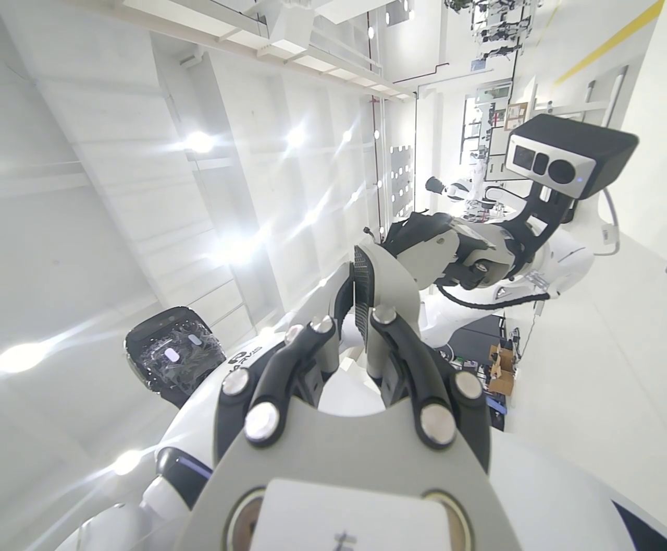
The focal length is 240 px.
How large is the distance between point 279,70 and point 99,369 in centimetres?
600.6

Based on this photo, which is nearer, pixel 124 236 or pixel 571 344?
pixel 571 344

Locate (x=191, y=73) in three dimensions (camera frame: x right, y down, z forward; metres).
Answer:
(-2.780, -3.159, 3.992)

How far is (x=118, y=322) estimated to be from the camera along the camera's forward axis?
3656 mm

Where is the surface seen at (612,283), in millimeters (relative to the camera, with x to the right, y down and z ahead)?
(1846, 181, 1657)

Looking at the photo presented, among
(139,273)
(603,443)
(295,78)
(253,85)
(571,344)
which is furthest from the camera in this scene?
(295,78)

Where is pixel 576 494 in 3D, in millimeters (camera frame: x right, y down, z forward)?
(251, 266, 258)

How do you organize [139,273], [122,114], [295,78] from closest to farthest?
[122,114] → [139,273] → [295,78]

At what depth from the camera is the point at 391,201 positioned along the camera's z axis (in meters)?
7.919

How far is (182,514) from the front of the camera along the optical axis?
0.312 m

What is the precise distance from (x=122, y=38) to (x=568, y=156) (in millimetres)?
5309

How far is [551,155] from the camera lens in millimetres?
169

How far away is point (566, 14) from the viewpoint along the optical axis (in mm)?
3034

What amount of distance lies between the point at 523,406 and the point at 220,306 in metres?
5.334

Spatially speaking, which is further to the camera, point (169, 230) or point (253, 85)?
point (253, 85)

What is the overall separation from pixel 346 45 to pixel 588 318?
22.737 ft

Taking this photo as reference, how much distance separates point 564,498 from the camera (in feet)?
0.846

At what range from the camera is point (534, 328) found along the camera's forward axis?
3.103 m

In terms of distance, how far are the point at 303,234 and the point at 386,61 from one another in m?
5.789

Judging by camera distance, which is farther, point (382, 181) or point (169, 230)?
point (382, 181)

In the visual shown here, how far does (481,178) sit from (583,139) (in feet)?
10.397

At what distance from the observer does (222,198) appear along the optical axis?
443.0 cm

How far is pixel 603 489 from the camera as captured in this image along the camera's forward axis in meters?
0.267
